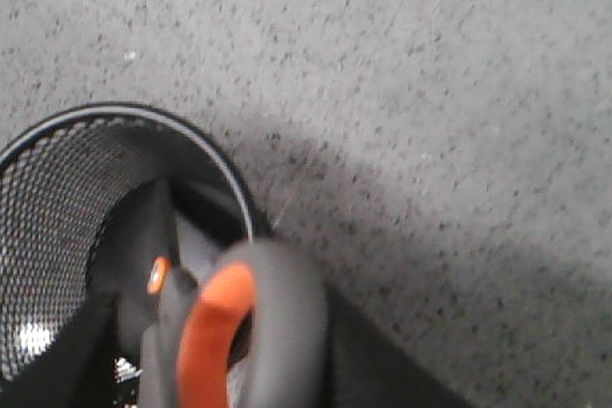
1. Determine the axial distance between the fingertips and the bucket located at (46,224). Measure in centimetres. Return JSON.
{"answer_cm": 9.8}
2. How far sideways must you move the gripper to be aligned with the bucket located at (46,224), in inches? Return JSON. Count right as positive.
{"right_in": -2.1}
